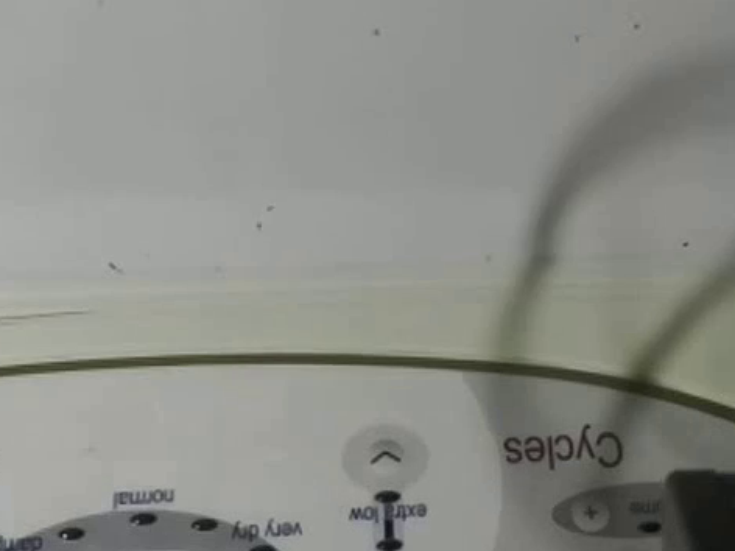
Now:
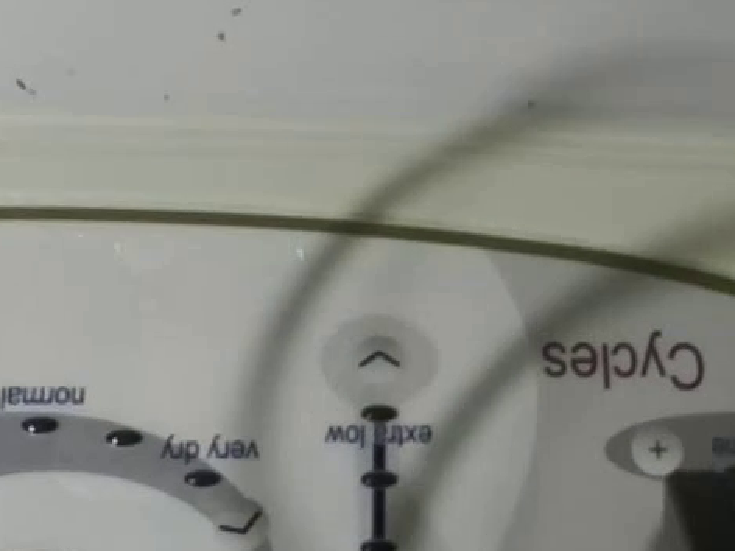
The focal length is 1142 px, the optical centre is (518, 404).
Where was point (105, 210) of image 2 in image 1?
[179, 357]
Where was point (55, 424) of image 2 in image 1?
[154, 517]
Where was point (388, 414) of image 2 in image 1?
[394, 497]
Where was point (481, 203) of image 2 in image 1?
[454, 335]
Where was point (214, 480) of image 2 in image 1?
out of view
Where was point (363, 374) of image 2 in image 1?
[374, 468]
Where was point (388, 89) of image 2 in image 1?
[381, 254]
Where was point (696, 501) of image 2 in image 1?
on the gripper
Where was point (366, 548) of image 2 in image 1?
out of view
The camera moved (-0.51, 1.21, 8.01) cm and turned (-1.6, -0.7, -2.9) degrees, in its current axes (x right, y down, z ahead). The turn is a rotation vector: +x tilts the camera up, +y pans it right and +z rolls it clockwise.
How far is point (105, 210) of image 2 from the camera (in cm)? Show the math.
Match in image 1: (179, 357)
Lens distortion: small
Without the rotation = (179, 357) rotated by (1.6, 0.7, 2.9) degrees = (197, 309)
Parallax in y = 309 − 210 = 99 px
Pixels from centre = 309 − 404 = -95 px
Depth = (focal length × move down − pixels from centre × move ahead) / parallax = (1142 × 1.21 − (-95) × 8.01) / 99 = (1381.82 − (-760.95)) / 99 = 2142.77 / 99 = 21.6 cm
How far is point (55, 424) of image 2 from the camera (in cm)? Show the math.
Match in image 1: (154, 517)
Lens distortion: small
Without the rotation = (154, 517) rotated by (1.6, 0.7, 2.9) degrees = (166, 466)
Parallax in x = 166 − 55 = 111 px
Pixels from centre = 166 − 518 = -352 px
Depth = (focal length × move right − pixels from centre × move ahead) / parallax = (1142 × (-0.51) − (-352) × 8.01) / 111 = (-582.42 − (-2819.52)) / 111 = 2237.1 / 111 = 20.2 cm
